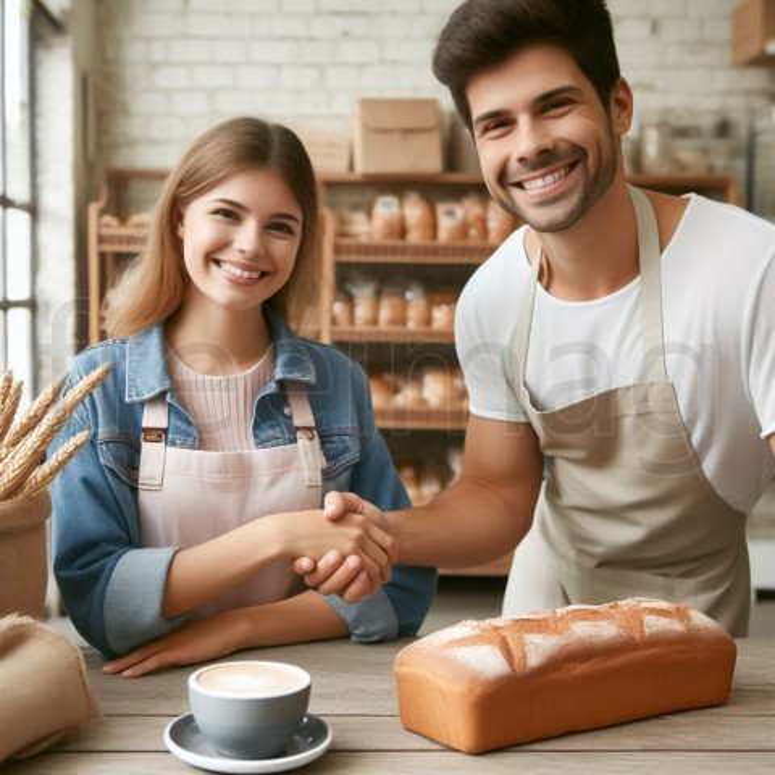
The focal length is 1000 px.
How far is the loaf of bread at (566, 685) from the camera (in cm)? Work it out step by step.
Endpoints: (397, 704), (731, 638)
Physical size ~ 36.6 cm
Size in pixels = sqrt((731 - 397)**2 + (704 - 638)**2) = 340 px
Depth = focal length * physical size / size in pixels = 1000 * 36.6 / 340 = 107.6 cm
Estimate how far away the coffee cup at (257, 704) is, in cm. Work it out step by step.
Endpoints: (188, 701), (310, 701)
Physical size ~ 11.2 cm
Size in pixels = 310 - 188 = 122 px
Depth = focal length * physical size / size in pixels = 1000 * 11.2 / 122 = 91.8 cm
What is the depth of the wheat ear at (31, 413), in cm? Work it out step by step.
Endpoints: (10, 370), (10, 447)
Physical size ~ 8.7 cm
Size in pixels = 447 - 370 = 77 px
Depth = focal length * physical size / size in pixels = 1000 * 8.7 / 77 = 113.0 cm
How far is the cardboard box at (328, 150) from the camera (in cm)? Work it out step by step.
Endpoints: (302, 141), (351, 141)
Physical size ~ 22.0 cm
Size in pixels = 351 - 302 = 49 px
Depth = focal length * physical size / size in pixels = 1000 * 22.0 / 49 = 449.0 cm
